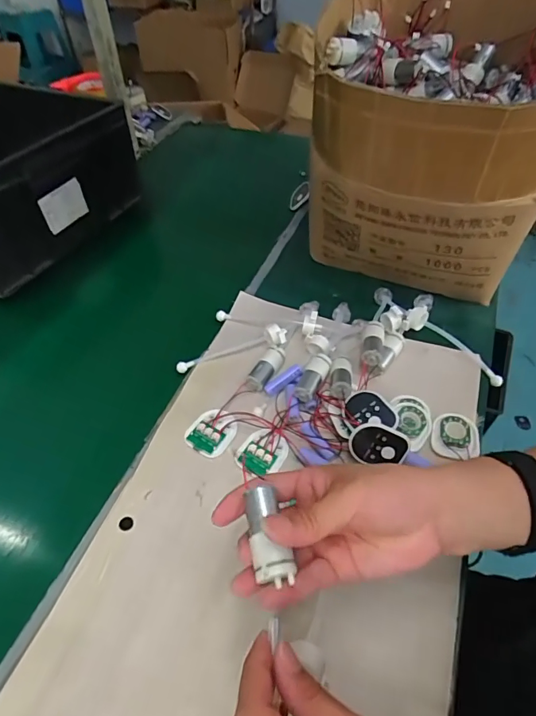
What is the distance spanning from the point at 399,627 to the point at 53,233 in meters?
0.71

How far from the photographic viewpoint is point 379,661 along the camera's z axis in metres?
0.37

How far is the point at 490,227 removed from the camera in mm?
517

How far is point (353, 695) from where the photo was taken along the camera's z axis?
0.36m

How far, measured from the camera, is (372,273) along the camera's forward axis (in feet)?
2.21

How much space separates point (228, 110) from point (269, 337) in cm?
170.3

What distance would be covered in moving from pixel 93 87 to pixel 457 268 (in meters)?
1.11

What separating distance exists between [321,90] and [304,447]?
14.91 inches

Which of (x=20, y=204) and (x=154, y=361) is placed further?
(x=154, y=361)

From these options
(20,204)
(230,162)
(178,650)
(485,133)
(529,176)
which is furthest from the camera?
(230,162)

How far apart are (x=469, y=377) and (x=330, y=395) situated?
17.9cm

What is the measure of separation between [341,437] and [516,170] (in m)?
0.33

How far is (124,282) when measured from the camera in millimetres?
869

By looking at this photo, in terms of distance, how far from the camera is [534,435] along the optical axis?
4.746 feet

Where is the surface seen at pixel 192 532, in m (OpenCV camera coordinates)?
(-0.073, 0.168, 0.433)

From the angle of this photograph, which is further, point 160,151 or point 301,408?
point 160,151

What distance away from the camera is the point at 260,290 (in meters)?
0.65

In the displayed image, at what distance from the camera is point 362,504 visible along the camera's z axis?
28.9 cm

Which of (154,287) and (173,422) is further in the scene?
(154,287)

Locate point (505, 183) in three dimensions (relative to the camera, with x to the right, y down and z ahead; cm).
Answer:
(24.9, -18.3, 47.0)

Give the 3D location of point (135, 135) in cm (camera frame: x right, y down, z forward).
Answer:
(-30.7, -51.5, 103.8)

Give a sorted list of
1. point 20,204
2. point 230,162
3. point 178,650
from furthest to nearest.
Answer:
point 230,162
point 20,204
point 178,650

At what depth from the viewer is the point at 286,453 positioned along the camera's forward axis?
1.598ft
